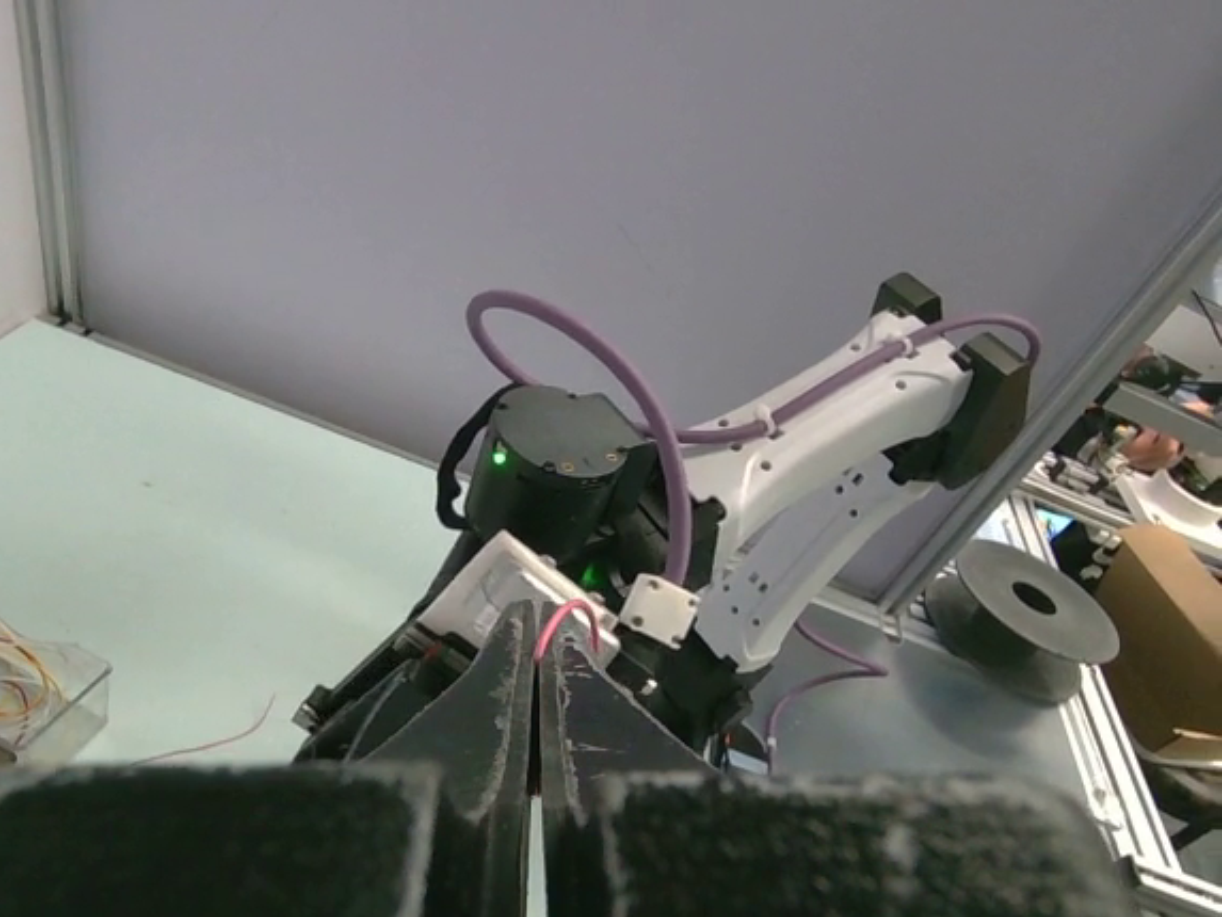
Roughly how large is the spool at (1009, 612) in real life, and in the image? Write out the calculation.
Physical span ≈ 19.4 cm
Edge pixels: (956, 563), (1081, 680)
Span in pixels = √((1081 − 956)² + (680 − 563)²) = 171 px
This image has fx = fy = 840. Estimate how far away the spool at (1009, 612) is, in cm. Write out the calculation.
Distance from the camera = focal length × physical span ÷ span in pixels = 840 × 19.4 ÷ 171 = 95.3 cm
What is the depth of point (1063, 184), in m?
0.691
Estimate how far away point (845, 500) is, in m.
0.565
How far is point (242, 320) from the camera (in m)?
0.945
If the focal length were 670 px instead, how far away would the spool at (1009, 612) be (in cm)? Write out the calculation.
Distance from the camera = focal length × physical span ÷ span in pixels = 670 × 19.4 ÷ 171 = 76.0 cm
